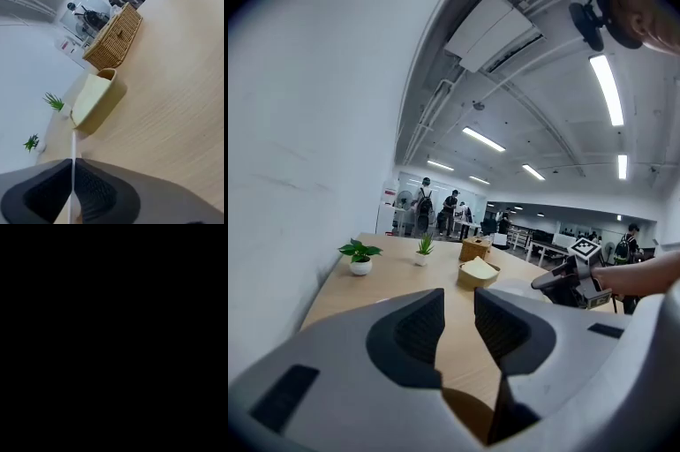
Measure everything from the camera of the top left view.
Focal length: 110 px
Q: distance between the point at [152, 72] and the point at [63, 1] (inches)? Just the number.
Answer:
221.2
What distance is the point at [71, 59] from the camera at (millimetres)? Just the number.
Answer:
2162
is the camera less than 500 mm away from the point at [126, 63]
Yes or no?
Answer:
yes
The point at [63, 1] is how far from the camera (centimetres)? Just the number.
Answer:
310.5
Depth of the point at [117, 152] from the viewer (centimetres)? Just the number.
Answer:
18.6
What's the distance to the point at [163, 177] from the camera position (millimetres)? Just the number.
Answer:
119
